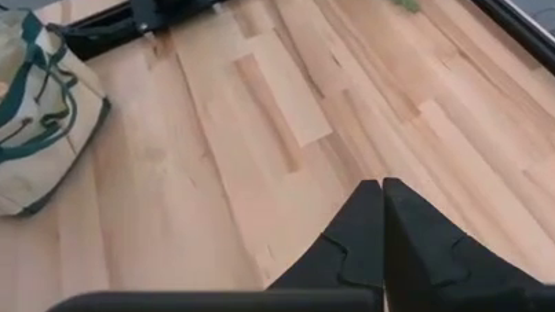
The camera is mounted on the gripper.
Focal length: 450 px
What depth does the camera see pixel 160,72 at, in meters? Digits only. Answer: 0.634
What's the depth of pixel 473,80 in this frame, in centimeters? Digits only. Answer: 49.0
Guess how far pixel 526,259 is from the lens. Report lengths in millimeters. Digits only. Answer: 377
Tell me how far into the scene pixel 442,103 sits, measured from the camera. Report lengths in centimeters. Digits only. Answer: 48.5
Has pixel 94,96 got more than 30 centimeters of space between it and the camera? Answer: yes
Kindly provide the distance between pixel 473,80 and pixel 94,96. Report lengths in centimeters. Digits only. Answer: 46.1
